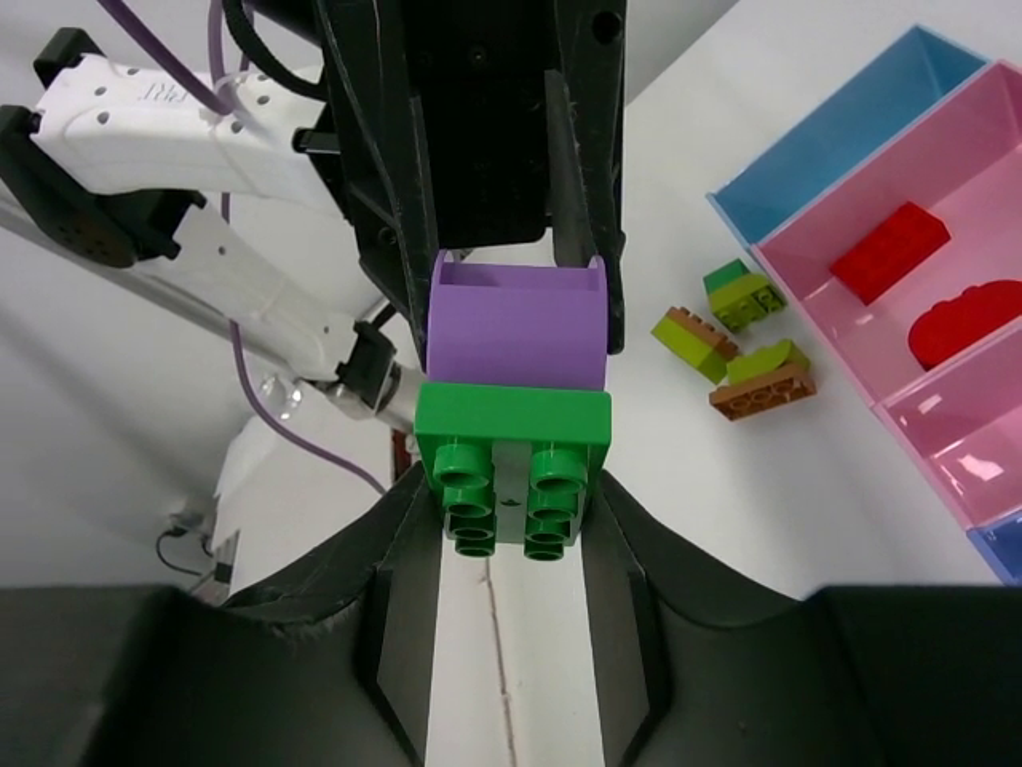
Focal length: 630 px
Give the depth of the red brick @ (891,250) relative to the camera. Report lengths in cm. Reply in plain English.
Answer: Seen from the camera, the red brick @ (891,250) lies at a depth of 40.5 centimetres.
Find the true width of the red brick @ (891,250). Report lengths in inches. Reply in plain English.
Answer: The red brick @ (891,250) measures 1.5 inches across.
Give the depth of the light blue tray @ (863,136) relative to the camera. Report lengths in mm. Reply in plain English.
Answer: Looking through the camera, the light blue tray @ (863,136) is about 457 millimetres away.
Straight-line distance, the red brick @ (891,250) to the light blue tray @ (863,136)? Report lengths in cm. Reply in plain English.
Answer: The real-world distance between the red brick @ (891,250) and the light blue tray @ (863,136) is approximately 10.9 centimetres.
